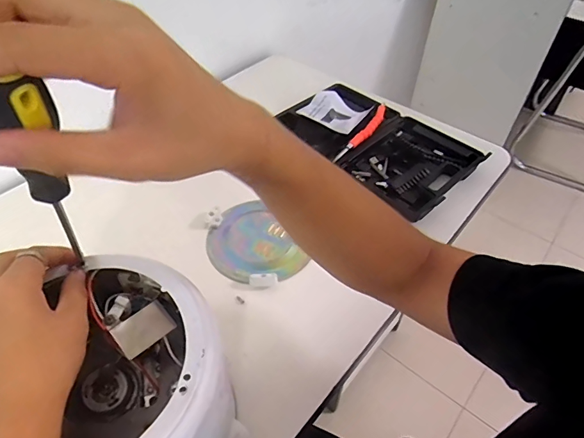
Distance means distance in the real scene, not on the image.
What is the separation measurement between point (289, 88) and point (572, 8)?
2.587ft

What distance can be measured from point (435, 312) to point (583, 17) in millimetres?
1209

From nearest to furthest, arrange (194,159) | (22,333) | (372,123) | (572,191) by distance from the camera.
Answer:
1. (194,159)
2. (22,333)
3. (372,123)
4. (572,191)

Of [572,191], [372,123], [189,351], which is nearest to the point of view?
[189,351]

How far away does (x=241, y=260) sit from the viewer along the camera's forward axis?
1.911 ft

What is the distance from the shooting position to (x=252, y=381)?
474mm

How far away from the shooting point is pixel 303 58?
1.240m

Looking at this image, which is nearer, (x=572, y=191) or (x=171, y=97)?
(x=171, y=97)

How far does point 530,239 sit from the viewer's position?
4.714 ft

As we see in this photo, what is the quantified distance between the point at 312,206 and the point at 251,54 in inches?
41.16

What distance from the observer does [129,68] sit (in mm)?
179

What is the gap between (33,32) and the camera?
0.539ft

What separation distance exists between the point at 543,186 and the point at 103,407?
176.0cm

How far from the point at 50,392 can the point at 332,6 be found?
114.0 cm

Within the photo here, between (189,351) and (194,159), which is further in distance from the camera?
(189,351)

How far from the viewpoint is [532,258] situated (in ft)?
4.934

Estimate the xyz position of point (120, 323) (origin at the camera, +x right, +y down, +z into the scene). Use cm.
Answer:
(-15.0, 9.1, 36.4)

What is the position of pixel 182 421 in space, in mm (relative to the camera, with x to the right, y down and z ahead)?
(-76, 141, 289)

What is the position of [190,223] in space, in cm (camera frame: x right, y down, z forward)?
(-15.1, 0.7, 61.8)

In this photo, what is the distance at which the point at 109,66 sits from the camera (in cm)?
17.7

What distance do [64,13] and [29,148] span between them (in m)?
0.061

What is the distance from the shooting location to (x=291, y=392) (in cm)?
47.0

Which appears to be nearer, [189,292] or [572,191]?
[189,292]
